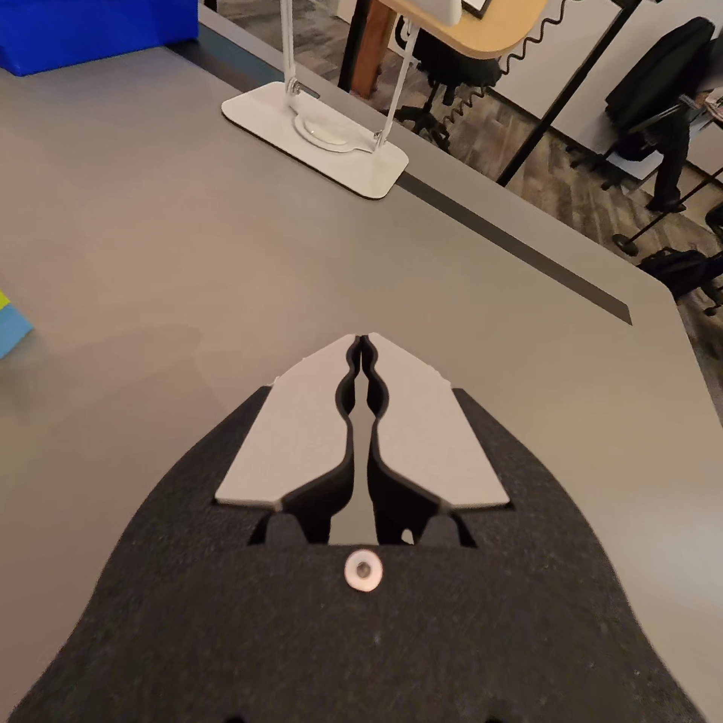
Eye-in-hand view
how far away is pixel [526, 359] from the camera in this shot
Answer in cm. 32.9
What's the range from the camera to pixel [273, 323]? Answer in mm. 250
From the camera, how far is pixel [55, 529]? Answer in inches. 5.9
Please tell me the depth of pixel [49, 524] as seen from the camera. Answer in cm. 15.1
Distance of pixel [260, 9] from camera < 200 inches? Yep.
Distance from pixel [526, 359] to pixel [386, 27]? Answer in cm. 278.3
